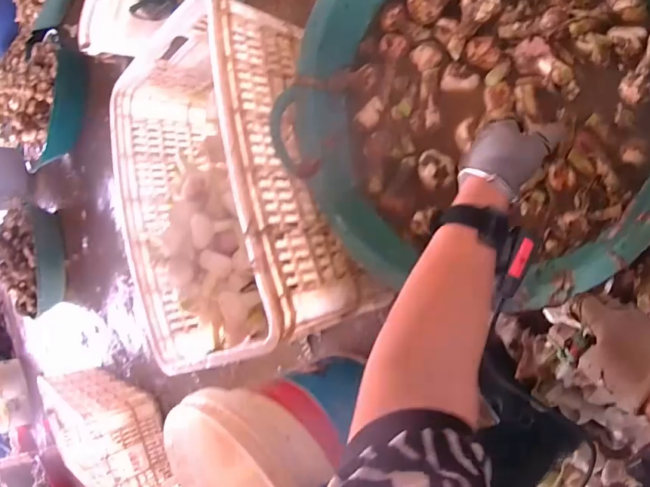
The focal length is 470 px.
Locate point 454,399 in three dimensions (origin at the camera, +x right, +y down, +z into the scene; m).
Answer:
(0.081, 0.109, 0.300)

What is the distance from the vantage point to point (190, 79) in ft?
2.956

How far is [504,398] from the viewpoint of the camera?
0.599m

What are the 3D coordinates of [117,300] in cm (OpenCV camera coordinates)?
(-70.1, 19.7, 142.4)

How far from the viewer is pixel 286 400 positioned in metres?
0.649

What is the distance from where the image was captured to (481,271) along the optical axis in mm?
366

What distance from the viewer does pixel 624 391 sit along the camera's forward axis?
0.311 m

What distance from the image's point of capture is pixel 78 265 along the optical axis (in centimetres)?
164.8

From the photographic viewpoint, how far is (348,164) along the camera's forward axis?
0.656m

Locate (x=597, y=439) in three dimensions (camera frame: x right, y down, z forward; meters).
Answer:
(0.362, 0.302, 0.551)

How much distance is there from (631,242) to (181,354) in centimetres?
70.6

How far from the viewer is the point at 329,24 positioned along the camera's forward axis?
611 millimetres

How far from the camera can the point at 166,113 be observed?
0.904 metres
